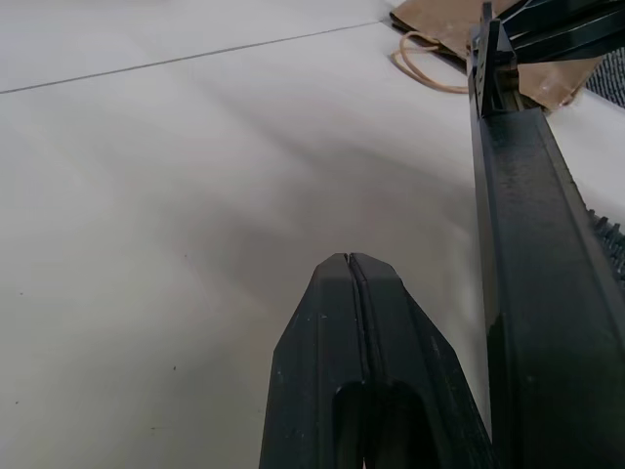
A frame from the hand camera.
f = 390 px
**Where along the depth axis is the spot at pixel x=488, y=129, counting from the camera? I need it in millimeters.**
125 millimeters

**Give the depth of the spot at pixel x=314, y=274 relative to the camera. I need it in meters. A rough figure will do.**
0.08 meters

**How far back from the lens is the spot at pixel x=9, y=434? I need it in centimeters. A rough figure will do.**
9 centimeters

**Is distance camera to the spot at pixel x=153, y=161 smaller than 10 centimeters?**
no

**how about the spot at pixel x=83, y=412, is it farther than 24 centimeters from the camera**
no

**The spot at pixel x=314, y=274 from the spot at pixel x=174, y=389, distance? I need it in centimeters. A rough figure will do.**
6 centimeters

